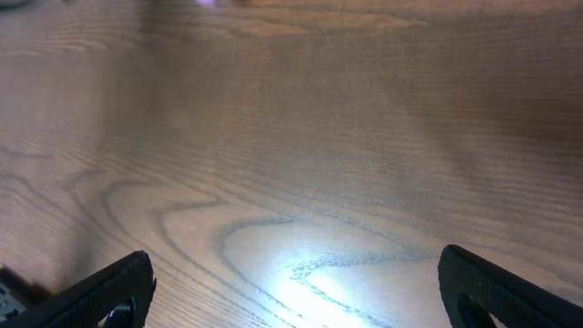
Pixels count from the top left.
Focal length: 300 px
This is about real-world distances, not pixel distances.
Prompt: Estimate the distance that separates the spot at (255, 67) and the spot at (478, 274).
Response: roughly 28.5 cm

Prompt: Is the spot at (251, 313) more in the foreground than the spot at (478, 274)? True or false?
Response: false

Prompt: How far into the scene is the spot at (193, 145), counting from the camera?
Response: roughly 33.8 cm

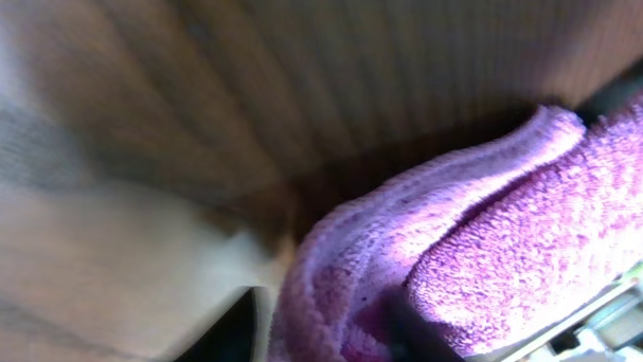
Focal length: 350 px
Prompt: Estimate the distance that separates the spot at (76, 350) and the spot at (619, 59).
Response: roughly 19.2 cm

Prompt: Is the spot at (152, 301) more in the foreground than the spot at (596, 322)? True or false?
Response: true

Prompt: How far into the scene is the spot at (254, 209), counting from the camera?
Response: roughly 8.8 cm

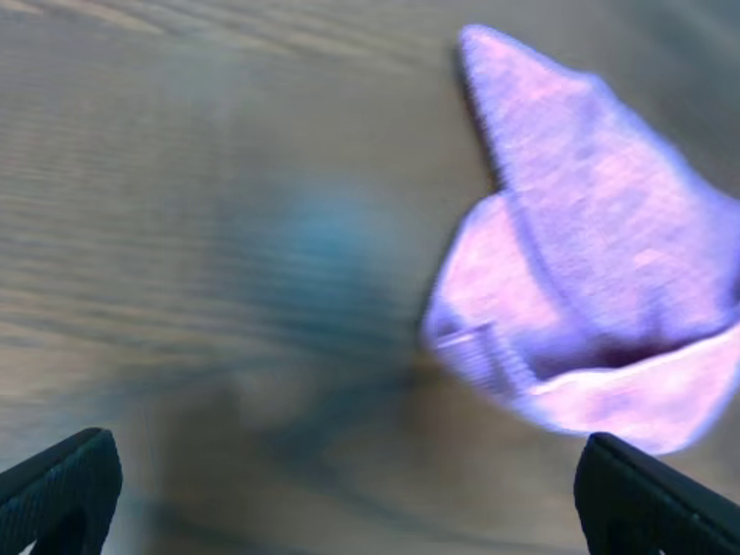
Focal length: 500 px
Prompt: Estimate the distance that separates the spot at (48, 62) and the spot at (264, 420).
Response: roughly 21.0 cm

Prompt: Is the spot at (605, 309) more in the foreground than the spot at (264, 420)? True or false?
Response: false

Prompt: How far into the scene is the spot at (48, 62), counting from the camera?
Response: roughly 24.3 cm

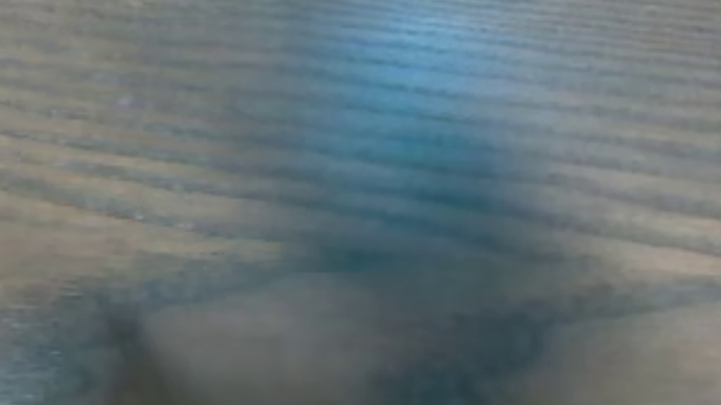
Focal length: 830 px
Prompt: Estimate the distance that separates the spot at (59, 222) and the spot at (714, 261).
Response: roughly 15.8 cm

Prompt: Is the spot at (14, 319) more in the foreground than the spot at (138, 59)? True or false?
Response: true

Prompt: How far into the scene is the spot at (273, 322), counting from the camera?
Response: roughly 19.2 cm

